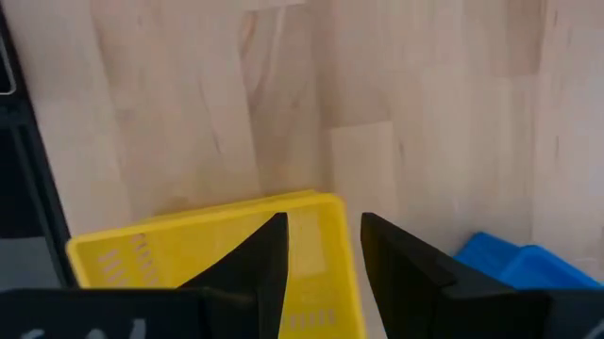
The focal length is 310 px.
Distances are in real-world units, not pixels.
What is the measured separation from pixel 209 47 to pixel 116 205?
12.9 cm

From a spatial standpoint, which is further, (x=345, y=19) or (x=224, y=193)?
(x=224, y=193)

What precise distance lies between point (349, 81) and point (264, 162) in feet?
0.249

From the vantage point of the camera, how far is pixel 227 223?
0.215 m

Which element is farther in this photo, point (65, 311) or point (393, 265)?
point (393, 265)

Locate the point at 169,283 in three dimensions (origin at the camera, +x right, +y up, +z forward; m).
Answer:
(-0.097, -0.083, 0.226)

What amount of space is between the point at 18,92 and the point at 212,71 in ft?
0.421

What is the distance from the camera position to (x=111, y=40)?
0.194 metres

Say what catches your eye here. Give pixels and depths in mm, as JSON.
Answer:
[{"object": "yellow basket", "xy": [218, 246], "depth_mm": 219}]

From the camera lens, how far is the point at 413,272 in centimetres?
6.9

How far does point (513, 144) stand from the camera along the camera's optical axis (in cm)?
19.7

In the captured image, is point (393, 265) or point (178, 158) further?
point (178, 158)

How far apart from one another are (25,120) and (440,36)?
277 millimetres

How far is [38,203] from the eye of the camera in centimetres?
21.9

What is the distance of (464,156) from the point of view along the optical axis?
200 mm

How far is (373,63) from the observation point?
0.191m

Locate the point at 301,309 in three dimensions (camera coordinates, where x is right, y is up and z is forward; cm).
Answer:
(0.1, -10.2, 22.6)

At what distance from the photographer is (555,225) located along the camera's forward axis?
208mm
